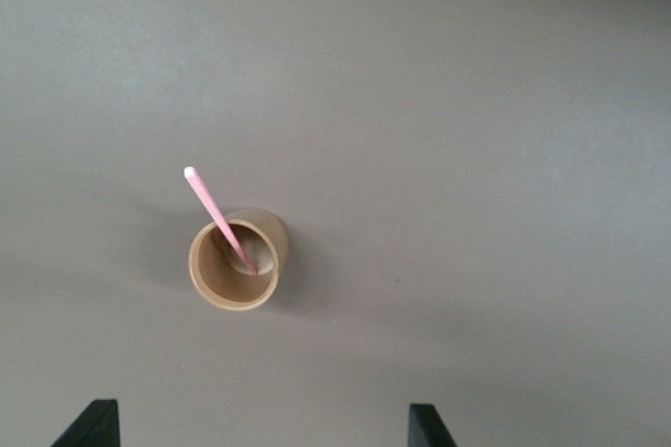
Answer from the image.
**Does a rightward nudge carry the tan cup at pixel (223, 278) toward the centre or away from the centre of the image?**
toward the centre

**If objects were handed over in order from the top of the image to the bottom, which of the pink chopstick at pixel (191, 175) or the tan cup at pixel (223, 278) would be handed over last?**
the tan cup

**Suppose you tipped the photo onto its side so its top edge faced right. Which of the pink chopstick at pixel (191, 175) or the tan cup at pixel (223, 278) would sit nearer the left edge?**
the tan cup

